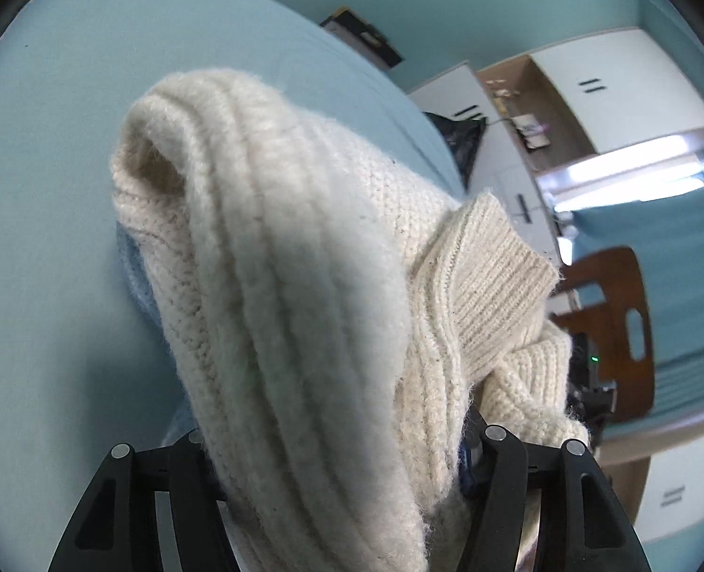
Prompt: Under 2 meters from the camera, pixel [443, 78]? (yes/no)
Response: Yes

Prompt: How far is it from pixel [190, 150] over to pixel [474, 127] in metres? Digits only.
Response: 1.383

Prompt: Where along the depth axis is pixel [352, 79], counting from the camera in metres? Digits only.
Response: 0.456

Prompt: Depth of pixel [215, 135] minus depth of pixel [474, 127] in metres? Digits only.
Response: -1.031

